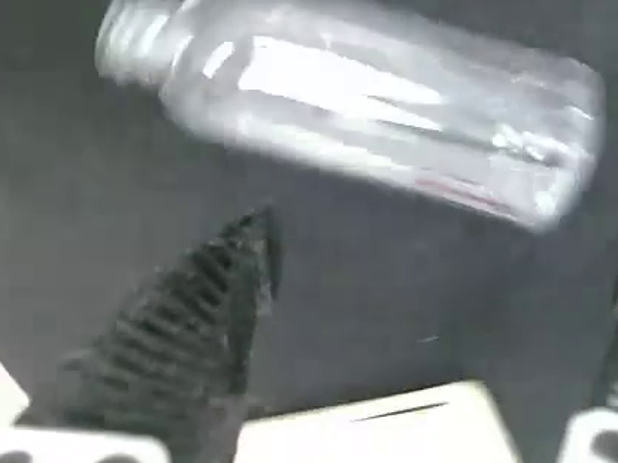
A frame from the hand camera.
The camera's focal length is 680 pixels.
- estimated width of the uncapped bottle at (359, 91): 2 inches
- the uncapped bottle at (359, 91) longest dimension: 5 inches
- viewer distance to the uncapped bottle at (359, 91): 7 inches
